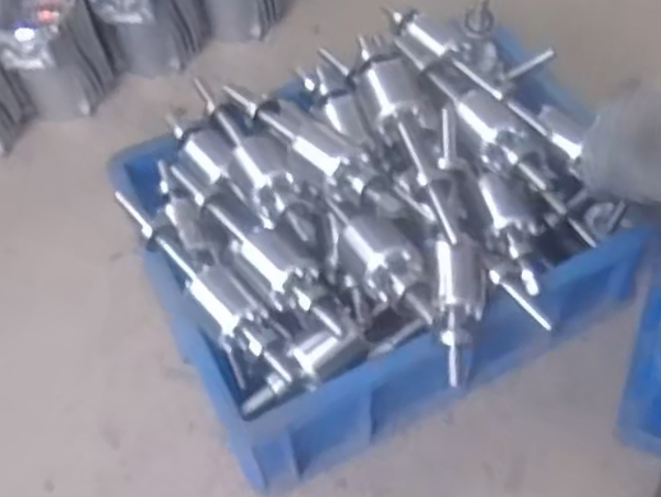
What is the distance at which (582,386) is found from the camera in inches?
28.59

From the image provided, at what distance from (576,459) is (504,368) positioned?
0.093m

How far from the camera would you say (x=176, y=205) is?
67.7 centimetres

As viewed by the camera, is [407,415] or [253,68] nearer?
[407,415]

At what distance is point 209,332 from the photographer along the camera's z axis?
60.9cm

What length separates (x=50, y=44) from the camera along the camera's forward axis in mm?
832

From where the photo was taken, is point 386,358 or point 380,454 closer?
point 386,358

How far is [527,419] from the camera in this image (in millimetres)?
715

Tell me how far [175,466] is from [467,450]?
9.76 inches

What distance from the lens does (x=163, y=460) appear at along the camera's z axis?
71.2 centimetres

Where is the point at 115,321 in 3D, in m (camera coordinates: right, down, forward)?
(-0.206, 0.069, 0.791)

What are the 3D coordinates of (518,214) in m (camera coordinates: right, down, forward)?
(0.146, -0.027, 0.633)

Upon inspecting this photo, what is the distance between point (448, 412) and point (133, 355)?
0.295 metres

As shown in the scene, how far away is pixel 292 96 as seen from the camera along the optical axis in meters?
0.740

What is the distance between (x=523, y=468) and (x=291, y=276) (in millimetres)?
269

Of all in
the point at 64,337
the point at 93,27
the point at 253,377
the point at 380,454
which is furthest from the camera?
the point at 93,27

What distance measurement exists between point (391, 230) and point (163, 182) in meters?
0.218

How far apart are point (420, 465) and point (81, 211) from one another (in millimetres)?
438

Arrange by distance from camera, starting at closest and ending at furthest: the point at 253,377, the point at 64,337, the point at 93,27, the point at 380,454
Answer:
the point at 253,377
the point at 380,454
the point at 64,337
the point at 93,27

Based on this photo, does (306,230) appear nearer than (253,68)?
Yes

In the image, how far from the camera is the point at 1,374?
76.7 centimetres

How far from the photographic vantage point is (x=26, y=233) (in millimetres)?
849

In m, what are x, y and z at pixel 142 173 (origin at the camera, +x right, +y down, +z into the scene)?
(-0.165, -0.066, 0.714)
